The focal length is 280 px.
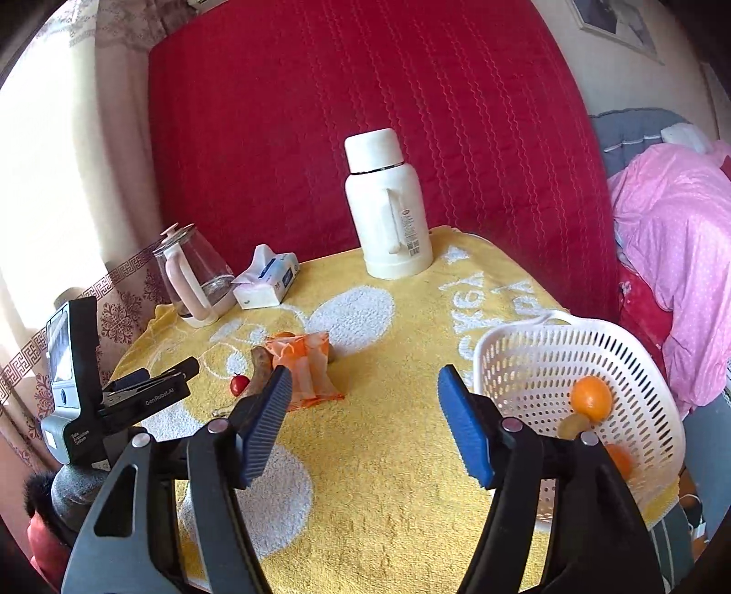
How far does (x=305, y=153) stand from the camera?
2.663 ft

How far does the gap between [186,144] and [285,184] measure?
0.493 m

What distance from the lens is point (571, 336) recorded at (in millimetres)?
192

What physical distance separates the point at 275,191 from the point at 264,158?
0.425 feet

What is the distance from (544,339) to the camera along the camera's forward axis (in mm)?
201

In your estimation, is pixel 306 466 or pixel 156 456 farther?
pixel 306 466

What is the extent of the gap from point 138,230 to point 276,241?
21.78 inches

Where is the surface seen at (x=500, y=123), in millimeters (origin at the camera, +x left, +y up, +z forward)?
(-457, 583, 714)

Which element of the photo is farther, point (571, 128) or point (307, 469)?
point (571, 128)

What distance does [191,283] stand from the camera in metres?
0.431

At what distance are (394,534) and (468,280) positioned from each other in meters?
0.356

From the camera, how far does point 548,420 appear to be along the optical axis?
7.47 inches

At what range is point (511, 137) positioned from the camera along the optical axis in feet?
2.369

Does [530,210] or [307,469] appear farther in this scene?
[530,210]

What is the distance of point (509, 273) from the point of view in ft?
1.319

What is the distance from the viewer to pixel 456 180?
2.604 ft

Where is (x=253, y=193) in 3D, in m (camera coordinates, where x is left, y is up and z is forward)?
(0.370, 0.363, 0.861)
